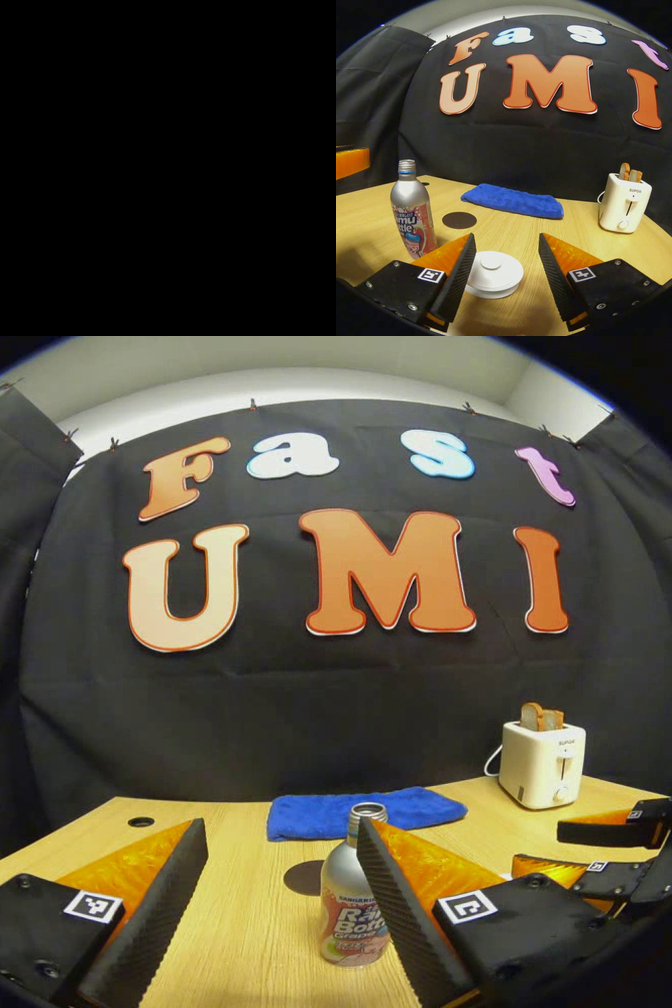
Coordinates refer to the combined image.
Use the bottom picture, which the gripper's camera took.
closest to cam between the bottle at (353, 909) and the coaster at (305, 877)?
the bottle
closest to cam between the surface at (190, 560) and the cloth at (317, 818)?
the cloth at (317, 818)
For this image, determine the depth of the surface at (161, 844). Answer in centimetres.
~9.8 centimetres
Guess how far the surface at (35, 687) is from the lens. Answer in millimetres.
~516 millimetres
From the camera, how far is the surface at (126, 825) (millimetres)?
~438 millimetres
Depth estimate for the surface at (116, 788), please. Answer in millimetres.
~577 millimetres
